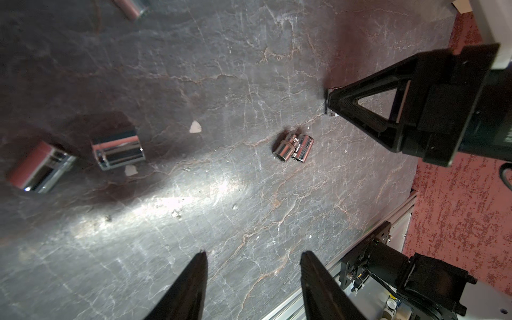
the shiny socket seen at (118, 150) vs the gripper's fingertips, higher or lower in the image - higher
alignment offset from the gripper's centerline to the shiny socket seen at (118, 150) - 0.070 meters left; 0.050 meters up
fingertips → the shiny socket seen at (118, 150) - 0.089 meters
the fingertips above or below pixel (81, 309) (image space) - above
